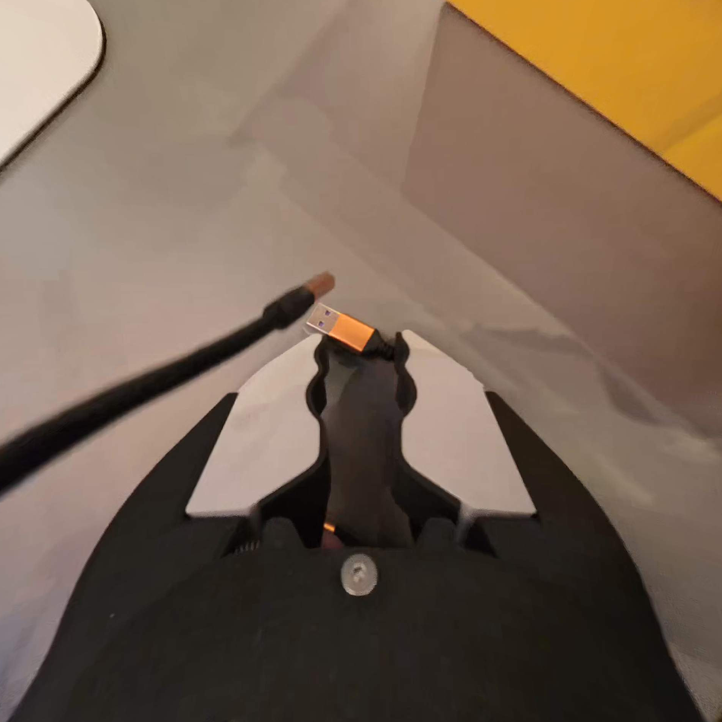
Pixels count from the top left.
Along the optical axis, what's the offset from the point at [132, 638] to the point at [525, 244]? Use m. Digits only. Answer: 0.103
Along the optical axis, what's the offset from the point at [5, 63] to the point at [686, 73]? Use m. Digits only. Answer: -0.040
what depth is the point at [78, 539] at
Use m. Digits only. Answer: 0.145
